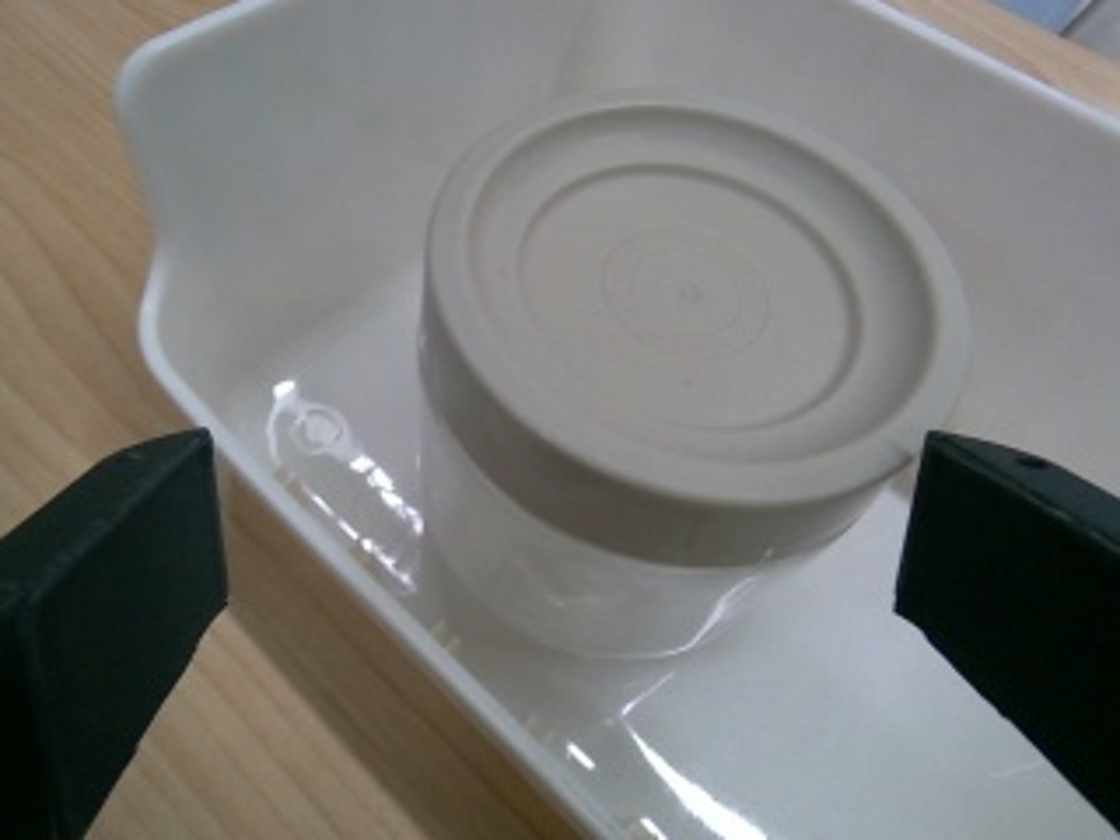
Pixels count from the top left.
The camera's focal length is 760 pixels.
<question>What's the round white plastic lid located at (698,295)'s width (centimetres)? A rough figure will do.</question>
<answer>8</answer>
